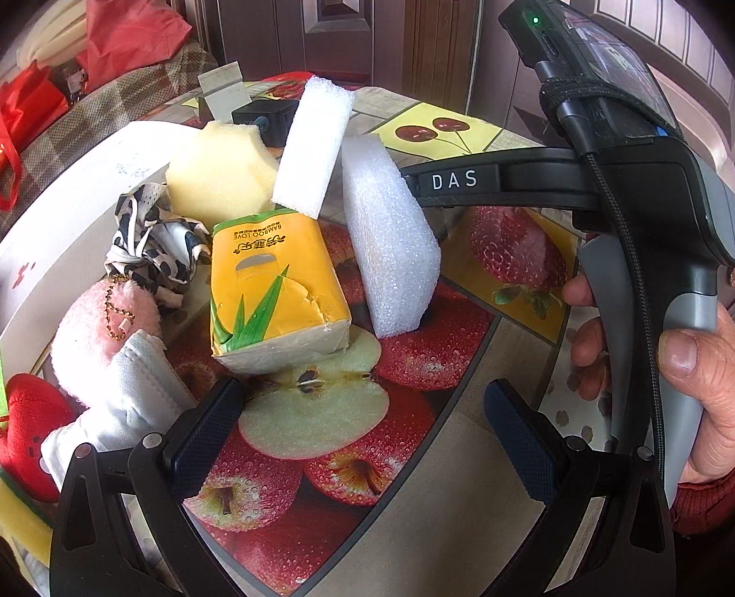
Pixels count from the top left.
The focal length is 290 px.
The yellow tissue pack at (x=273, y=287) sits 0.102 metres from the camera.
The pale yellow sponge at (x=218, y=176) sits 0.132 metres from the camera.
The white folded cloth at (x=132, y=390) sits 0.066 metres from the camera.
The black-and-white cloth at (x=150, y=239) sits 0.116 metres from the camera.
The fruit-print tablecloth at (x=433, y=447) sits 0.096 metres from the camera.
